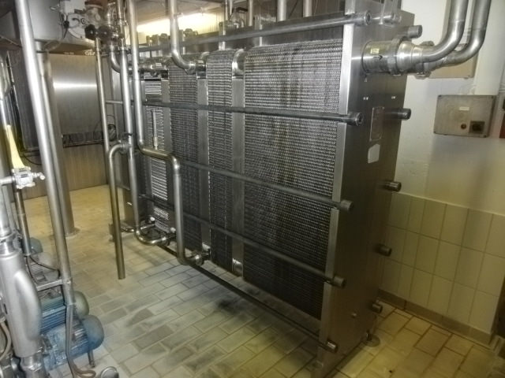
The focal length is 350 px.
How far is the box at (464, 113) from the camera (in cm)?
200.0
